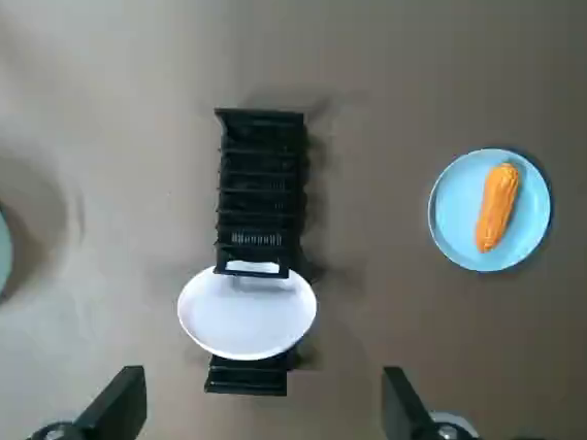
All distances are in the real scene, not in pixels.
The distance of point (489, 218) from point (585, 6) is about 34.3 centimetres.
The estimated distance from point (184, 191) to point (576, 136) is 60.6 centimetres.
From the viewpoint of this photo, point (489, 218) is 58.8 centimetres away.
The actual distance between point (401, 276) and point (74, 327) is close to 53.1 centimetres.
